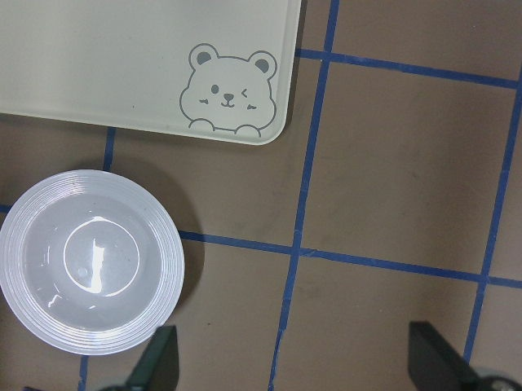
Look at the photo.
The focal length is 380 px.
Q: If the tray at (196, 68) stays put, does the gripper need to shift left to align with it? (yes/no)
A: yes
Q: When the tray at (196, 68) is moved to the white round plate at (93, 264), does it go right or left in the photo?
A: left
Q: If the robot picked up the white round plate at (93, 264), which way would it have to carry it in the image to reach the tray at (196, 68), down or up?
A: up
